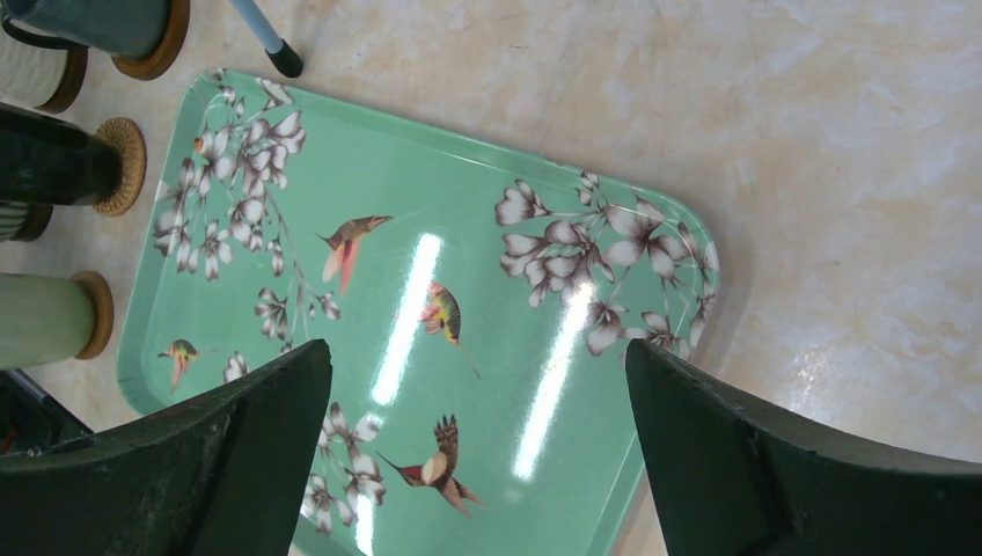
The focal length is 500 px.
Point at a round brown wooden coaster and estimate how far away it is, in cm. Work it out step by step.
Position in the image: (97, 315)
Endpoints: (90, 272), (95, 357)
Span in pixels = √((95 - 90)² + (357 - 272)²) = 85 px
Physical span ≈ 8.6 cm
Distance = focal length · physical span / span in pixels = 500 · 8.6 / 85 = 50.6 cm
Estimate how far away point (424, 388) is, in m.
0.327
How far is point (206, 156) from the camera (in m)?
0.429
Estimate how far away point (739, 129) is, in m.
0.258
